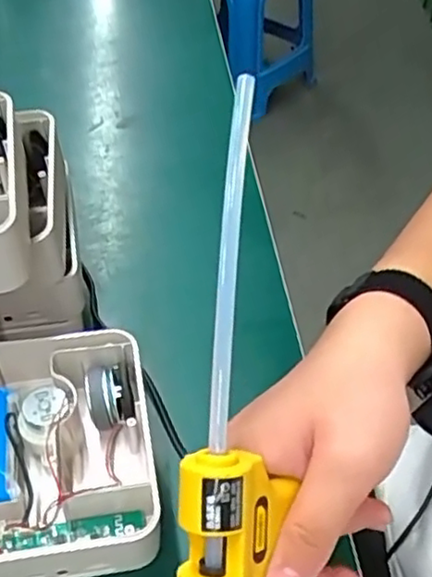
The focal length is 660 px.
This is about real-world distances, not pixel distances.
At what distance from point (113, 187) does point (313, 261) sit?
5.650 feet

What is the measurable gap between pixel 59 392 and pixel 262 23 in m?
1.816

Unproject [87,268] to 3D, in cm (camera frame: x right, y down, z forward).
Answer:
(-10.1, -1.5, 52.9)

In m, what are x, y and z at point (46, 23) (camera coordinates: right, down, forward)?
(-0.219, -0.341, 0.898)

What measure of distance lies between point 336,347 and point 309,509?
0.090 metres

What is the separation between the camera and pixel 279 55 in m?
2.077

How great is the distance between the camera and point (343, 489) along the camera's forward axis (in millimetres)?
287

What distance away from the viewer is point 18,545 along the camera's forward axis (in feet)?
1.052

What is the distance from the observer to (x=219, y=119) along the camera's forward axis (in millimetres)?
771

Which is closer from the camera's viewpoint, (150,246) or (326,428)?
(326,428)

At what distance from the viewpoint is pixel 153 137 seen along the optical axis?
709 millimetres

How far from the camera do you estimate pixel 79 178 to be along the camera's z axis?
632mm

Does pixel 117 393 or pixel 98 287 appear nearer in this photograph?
pixel 117 393

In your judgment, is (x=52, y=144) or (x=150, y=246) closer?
(x=52, y=144)

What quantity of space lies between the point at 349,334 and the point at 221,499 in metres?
0.126

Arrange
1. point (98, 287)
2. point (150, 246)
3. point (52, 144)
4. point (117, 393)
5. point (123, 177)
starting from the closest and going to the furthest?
point (117, 393) < point (52, 144) < point (98, 287) < point (150, 246) < point (123, 177)

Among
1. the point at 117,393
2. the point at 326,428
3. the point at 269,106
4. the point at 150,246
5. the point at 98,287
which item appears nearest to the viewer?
the point at 326,428

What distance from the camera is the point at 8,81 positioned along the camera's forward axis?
0.872 meters

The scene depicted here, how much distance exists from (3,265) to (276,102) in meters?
1.867

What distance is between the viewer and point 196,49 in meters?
0.853

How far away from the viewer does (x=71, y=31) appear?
89.2 centimetres

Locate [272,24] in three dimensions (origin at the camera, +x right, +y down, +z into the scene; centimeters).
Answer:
(16.6, -76.7, 201.0)
